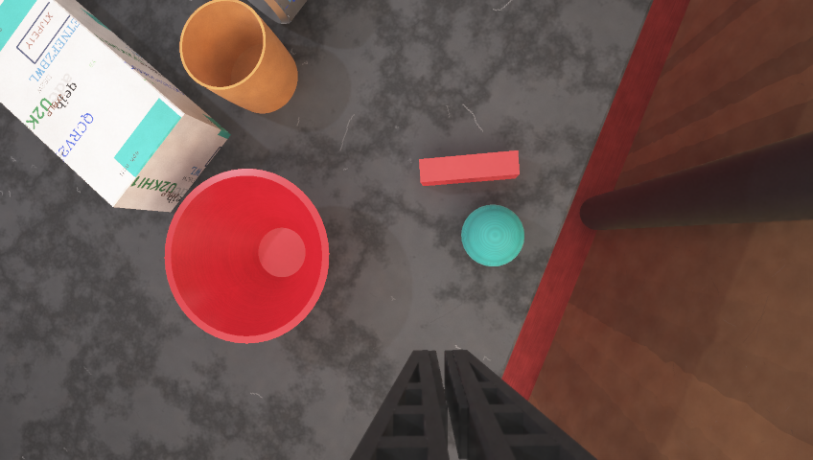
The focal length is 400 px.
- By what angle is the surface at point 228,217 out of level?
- 60°.
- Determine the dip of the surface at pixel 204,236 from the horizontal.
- 60°.
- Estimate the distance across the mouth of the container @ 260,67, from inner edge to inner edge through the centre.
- 54 millimeters.
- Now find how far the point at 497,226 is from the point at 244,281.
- 176 millimeters.
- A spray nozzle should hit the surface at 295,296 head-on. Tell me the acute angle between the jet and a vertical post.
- 60°.
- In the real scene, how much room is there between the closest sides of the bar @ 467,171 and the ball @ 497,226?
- 18 millimeters.
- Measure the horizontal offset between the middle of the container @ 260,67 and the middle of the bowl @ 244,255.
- 132 millimeters.
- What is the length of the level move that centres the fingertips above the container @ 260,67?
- 210 millimeters.
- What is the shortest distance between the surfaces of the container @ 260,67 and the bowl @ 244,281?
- 50 millimeters.
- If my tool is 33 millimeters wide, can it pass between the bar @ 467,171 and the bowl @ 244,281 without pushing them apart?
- Yep.
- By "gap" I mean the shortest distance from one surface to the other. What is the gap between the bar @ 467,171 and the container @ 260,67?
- 109 millimeters.
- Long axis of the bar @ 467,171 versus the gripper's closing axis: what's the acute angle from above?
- 3°.
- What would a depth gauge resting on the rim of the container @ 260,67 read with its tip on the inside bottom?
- 52 millimeters.
